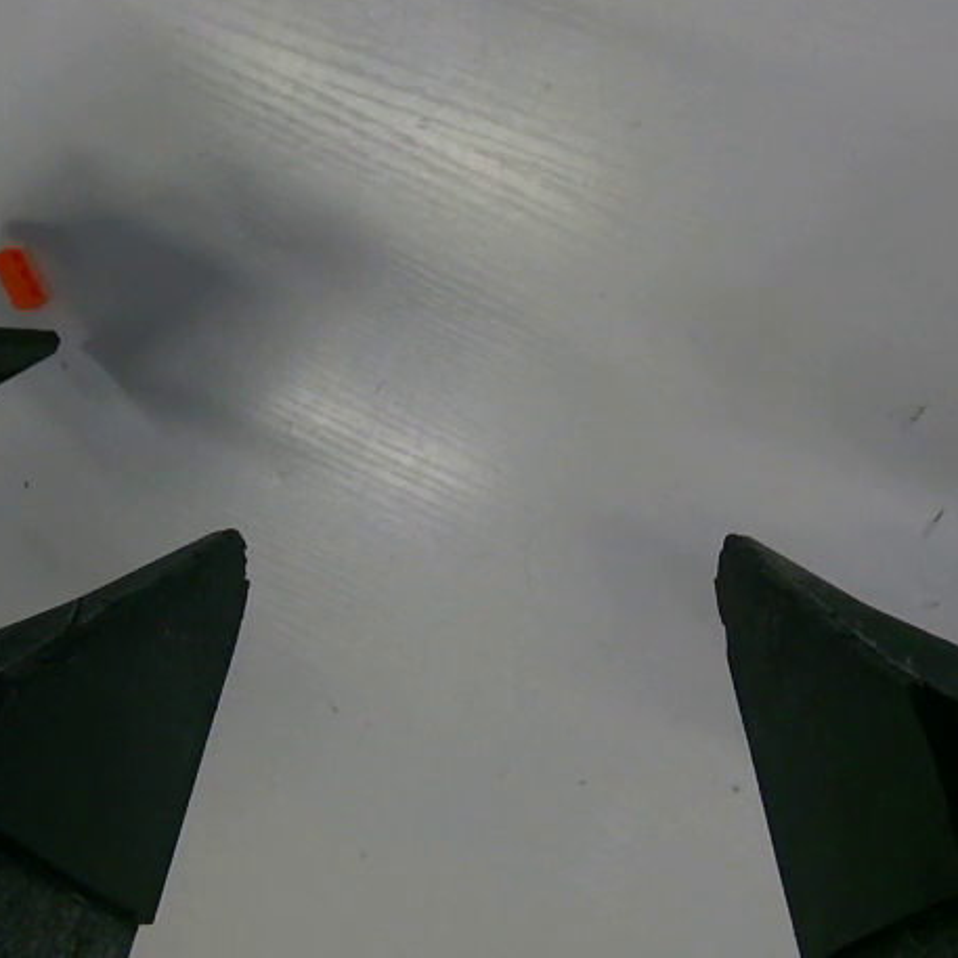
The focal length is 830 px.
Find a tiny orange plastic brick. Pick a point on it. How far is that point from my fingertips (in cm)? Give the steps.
Where the fingertips would meet: at (477, 553), depth ~ 14.9 cm
Tiny orange plastic brick: at (17, 271), depth ~ 33.7 cm
Forward = object depth - fingertip depth = 33.7 - 14.9 = 18.8 cm
Right of the fingertips ~ -19.7 cm
Down from the fingertips ~ -9.2 cm
Straight-line distance = sqrt(forward**2 + right**2 + down**2) = sqrt(18.8**2 + (-19.7)**2 + (-9.2)**2) = 28.7 cm
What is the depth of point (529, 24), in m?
0.28
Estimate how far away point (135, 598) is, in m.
0.11
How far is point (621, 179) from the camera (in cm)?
27.9
